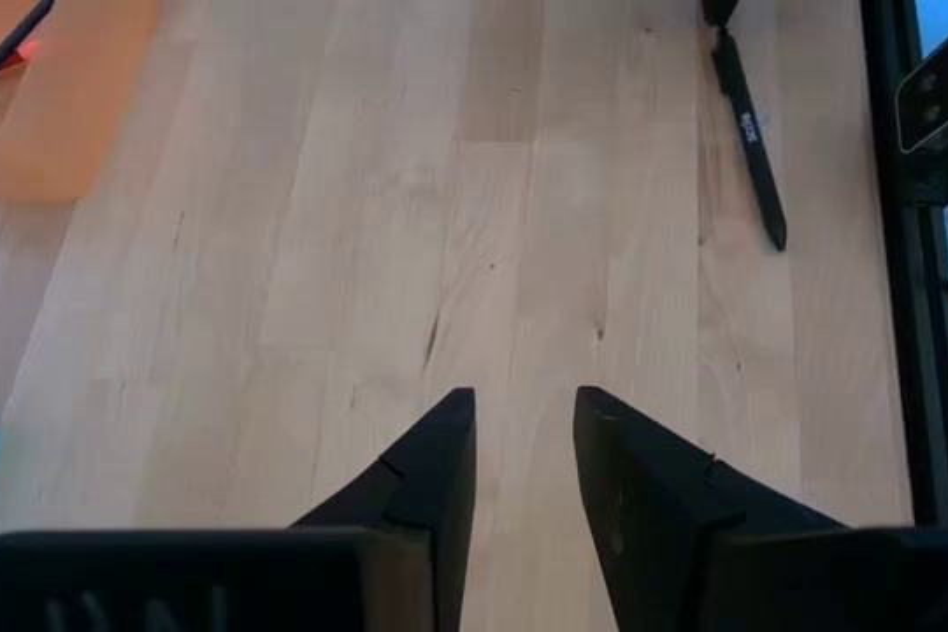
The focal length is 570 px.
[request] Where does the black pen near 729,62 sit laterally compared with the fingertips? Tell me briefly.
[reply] It comes to 0.143 metres right.
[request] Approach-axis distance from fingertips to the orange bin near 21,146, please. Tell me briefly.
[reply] Approximately 0.226 metres.
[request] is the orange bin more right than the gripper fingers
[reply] No
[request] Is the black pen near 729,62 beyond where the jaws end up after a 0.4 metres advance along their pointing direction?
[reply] No
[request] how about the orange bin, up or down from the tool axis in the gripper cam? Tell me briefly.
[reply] Head up to aim at the orange bin.
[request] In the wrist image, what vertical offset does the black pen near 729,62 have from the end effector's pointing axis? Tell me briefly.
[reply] Target offset 0.086 metres up.
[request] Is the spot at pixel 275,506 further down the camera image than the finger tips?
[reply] Yes.
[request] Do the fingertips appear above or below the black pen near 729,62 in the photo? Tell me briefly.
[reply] The fingertips appear below the black pen near 729,62 in the photo.
